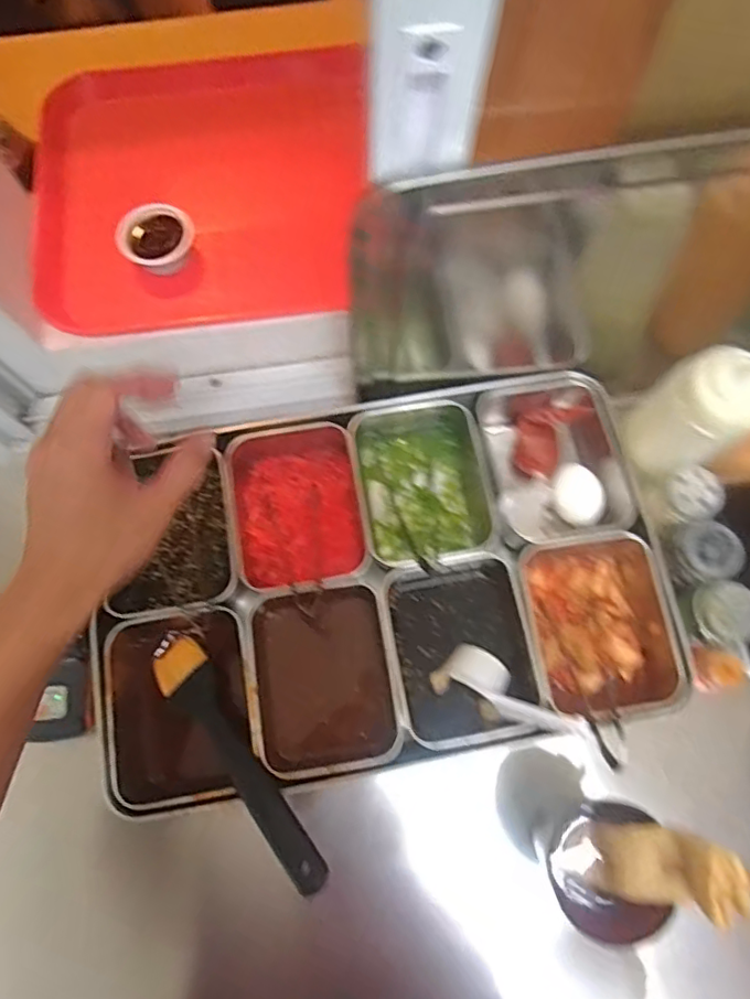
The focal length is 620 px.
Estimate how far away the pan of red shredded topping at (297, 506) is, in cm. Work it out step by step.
Edge pixels: (288, 428), (310, 588)
True size ≈ 13.7 cm
Size in the image = √((310 - 288)² + (588 - 428)²) = 162 px
Depth = focal length · true size / size in the image = 620 · 13.7 / 162 = 52.4 cm
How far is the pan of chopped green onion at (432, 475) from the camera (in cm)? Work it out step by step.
Edge pixels: (406, 407), (433, 565)
True size ≈ 14.0 cm
Size in the image = √((433 - 406)² + (565 - 407)²) = 160 px
Depth = focal length · true size / size in the image = 620 · 14.0 / 160 = 54.2 cm
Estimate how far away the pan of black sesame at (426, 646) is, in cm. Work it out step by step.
Edge pixels: (453, 566), (488, 744)
True size ≈ 14.7 cm
Size in the image = √((488 - 453)² + (744 - 566)²) = 181 px
Depth = focal length · true size / size in the image = 620 · 14.7 / 181 = 50.4 cm
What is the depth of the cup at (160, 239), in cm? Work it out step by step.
Edge pixels: (115, 239), (194, 239)
True size ≈ 6.4 cm
Size in the image = 194 - 115 = 79 px
Depth = focal length · true size / size in the image = 620 · 6.4 / 79 = 50.2 cm
